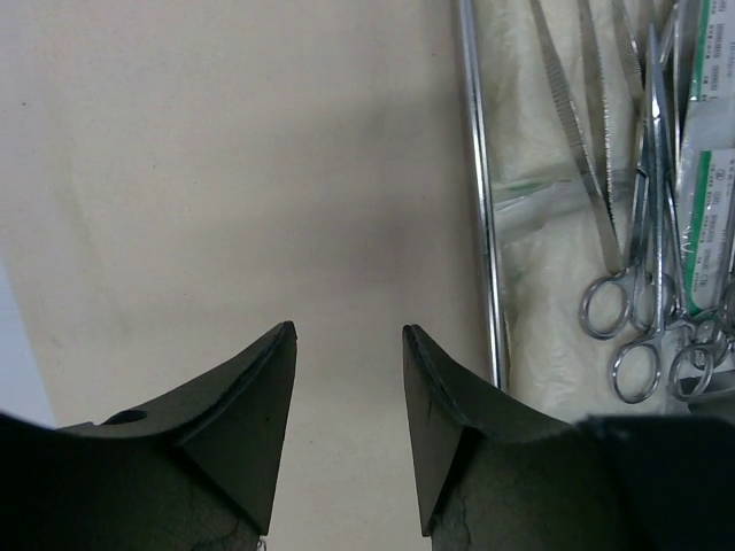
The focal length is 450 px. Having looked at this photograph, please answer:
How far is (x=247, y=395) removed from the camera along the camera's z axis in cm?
9.0

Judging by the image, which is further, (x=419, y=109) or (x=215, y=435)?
(x=419, y=109)

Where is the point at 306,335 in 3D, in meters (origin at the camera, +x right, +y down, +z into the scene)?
(-0.029, 0.027, 0.222)

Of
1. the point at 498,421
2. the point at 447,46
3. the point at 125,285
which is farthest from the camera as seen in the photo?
the point at 125,285

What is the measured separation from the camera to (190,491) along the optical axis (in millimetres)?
62

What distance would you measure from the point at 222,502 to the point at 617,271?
0.203 m

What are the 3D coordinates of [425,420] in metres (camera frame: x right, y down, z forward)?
(0.013, 0.029, 0.094)

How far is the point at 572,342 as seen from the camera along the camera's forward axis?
0.222 meters

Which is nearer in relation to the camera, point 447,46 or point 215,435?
point 215,435

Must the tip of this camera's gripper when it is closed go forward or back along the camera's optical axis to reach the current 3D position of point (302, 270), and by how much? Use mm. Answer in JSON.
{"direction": "forward", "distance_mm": 66}

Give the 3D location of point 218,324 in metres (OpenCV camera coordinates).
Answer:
(-0.072, 0.021, 0.221)

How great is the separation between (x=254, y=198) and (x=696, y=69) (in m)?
0.199

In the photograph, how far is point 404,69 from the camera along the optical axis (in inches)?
7.68

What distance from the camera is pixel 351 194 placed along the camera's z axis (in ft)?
0.680

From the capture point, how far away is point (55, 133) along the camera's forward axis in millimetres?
201

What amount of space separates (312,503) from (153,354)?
0.381 feet

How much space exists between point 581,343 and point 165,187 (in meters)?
0.213

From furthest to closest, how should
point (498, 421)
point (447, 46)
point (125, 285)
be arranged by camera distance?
point (125, 285) > point (447, 46) > point (498, 421)

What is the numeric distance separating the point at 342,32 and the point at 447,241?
102 mm

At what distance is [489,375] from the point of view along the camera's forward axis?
0.744 ft

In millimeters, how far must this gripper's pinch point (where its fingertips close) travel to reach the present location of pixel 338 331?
73

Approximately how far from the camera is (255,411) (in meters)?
0.096

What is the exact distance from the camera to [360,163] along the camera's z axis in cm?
20.4

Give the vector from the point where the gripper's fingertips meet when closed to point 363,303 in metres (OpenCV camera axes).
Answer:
(0.004, -0.006, 0.069)

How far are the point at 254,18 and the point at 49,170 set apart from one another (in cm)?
11.6

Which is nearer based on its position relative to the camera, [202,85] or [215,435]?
[215,435]

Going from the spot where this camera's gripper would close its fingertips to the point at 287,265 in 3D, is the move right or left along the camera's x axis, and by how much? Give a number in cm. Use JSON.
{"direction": "left", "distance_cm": 3.2}
